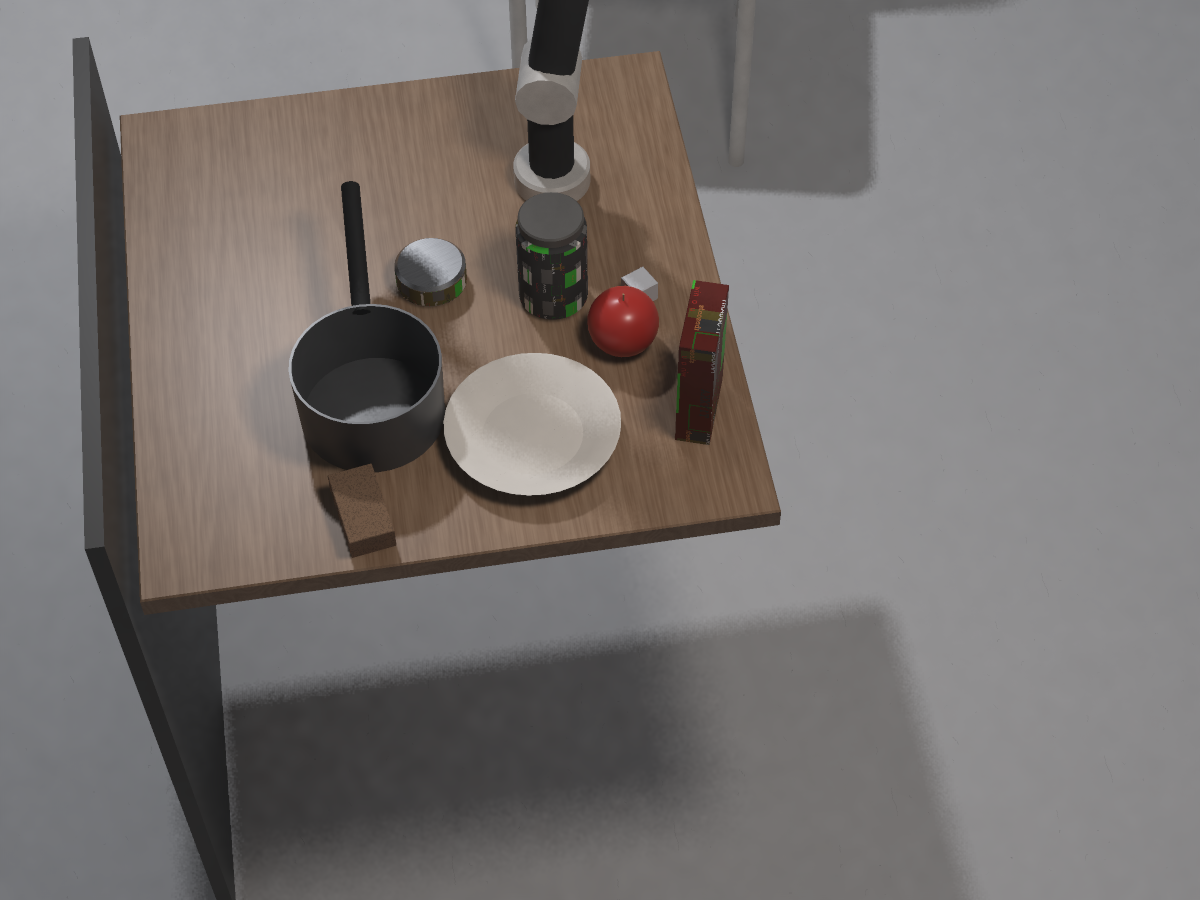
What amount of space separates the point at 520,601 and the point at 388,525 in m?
0.932

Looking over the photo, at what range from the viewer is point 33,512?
128.56 inches

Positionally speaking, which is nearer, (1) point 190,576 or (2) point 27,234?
(1) point 190,576

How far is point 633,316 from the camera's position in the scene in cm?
236.8

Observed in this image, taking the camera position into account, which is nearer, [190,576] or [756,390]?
[190,576]

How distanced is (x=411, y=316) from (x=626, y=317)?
0.245 m

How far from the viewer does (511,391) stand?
2.387m

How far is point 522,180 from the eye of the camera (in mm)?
2545

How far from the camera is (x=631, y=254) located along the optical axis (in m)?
2.518

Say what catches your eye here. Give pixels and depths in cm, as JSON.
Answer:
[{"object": "pot", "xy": [367, 372], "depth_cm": 240.8}]

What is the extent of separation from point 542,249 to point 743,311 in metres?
1.184

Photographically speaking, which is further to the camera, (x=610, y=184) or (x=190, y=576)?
(x=610, y=184)

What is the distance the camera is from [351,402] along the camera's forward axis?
93.78 inches

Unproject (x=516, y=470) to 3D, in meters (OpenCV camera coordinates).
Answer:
(-0.094, 0.023, 2.325)

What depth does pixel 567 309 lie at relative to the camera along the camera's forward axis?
2.442m

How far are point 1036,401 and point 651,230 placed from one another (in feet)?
3.551

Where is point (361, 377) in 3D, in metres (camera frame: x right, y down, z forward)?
(-0.277, -0.084, 2.403)

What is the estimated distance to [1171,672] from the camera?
10.127ft
